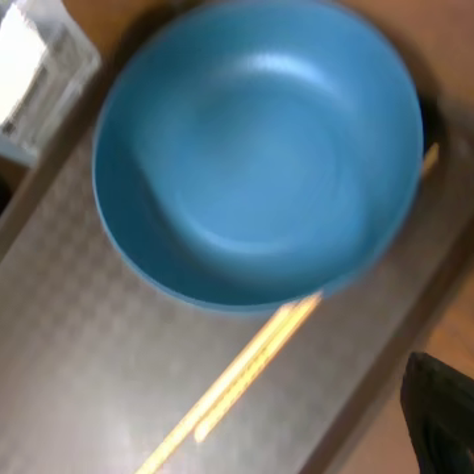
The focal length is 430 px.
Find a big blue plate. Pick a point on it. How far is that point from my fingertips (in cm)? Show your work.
Where the fingertips would meet: pixel (200, 391), depth ~ 9.5 cm
Big blue plate: pixel (260, 136), depth ~ 30.4 cm
Forward = object depth - fingertip depth = 30.4 - 9.5 = 20.9 cm
Right of the fingertips ~ 4.2 cm
Down from the fingertips ~ -10.5 cm
Distance = sqrt(forward**2 + right**2 + down**2) = sqrt(20.9**2 + 4.2**2 + (-10.5)**2) = 23.8 cm
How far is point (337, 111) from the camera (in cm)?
28.7
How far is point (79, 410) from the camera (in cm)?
31.1
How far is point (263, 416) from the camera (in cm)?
27.3
